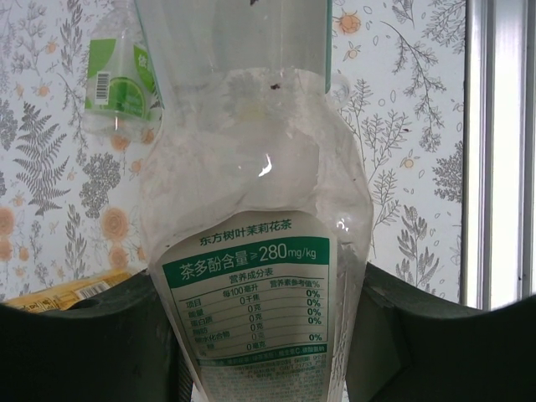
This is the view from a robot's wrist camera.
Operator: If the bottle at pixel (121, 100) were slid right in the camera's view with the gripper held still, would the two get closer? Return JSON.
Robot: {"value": "yes"}
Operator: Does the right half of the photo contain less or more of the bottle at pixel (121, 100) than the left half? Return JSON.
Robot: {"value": "less"}
